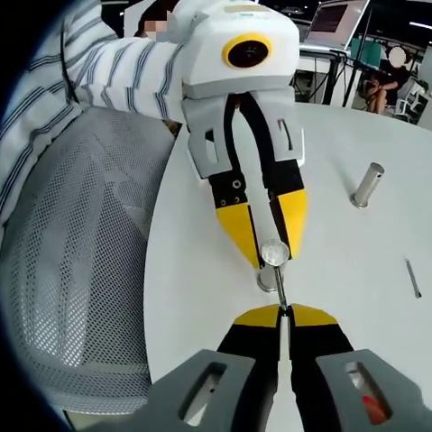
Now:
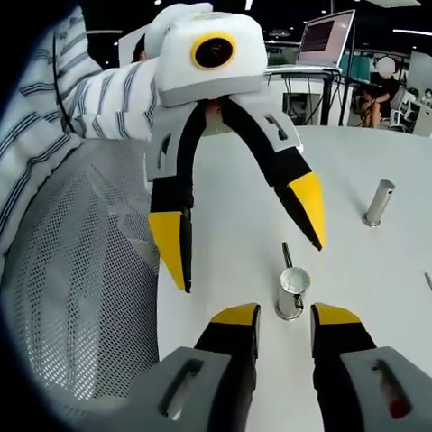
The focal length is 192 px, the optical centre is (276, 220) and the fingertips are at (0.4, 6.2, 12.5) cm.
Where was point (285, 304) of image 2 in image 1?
[266, 276]
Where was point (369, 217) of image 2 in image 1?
[357, 198]
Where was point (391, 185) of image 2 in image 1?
[381, 169]
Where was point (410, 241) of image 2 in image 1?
[395, 226]
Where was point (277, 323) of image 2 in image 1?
[258, 294]
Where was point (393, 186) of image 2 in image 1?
[383, 170]
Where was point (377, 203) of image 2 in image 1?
[366, 185]
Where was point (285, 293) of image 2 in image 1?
[266, 265]
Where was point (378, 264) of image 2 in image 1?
[360, 245]
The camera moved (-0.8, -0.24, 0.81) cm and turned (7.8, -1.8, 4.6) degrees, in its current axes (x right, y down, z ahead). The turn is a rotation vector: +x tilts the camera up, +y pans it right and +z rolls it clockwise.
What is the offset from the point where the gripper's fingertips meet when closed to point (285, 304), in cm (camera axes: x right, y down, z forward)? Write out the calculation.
Match in image 1: (266, 276)
Lens distortion: small
Corrected for the turn = (266, 276) rotated by (-7.8, 1.8, -4.6) degrees = (278, 306)
Disparity in x = 278 - 285 = -7 px, too small to triangulate
Depth by eye ≈ 13.1 cm
Right of the camera ≈ 0.7 cm
Down from the camera ≈ 6.1 cm
From the fingertips = (right, down, depth) - fingertips = (0.7, 6.1, 13.1) - (0.4, 6.2, 12.5) = (0.3, -0.1, 0.6) cm
If I closed now, would that point be between the fingertips? maybe
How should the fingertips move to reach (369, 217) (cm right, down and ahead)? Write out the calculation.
Match in image 1: (357, 198)
Lens distortion: small
Corrected for the turn = (357, 198) rotated by (-7.8, 1.8, -4.6) degrees = (362, 217)
Disparity in x = 362 - 369 = -7 px, too small to triangulate
Depth by eye ≈ 23.1 cm
Right of the camera ≈ 12.3 cm
Down from the camera ≈ -0.4 cm
From the fingertips = (right, down, depth) - fingertips = (12.3, -0.4, 23.1) - (0.4, 6.2, 12.5) = (11.9, -6.6, 10.6) cm
If I closed now, would that point be between the fingertips? no
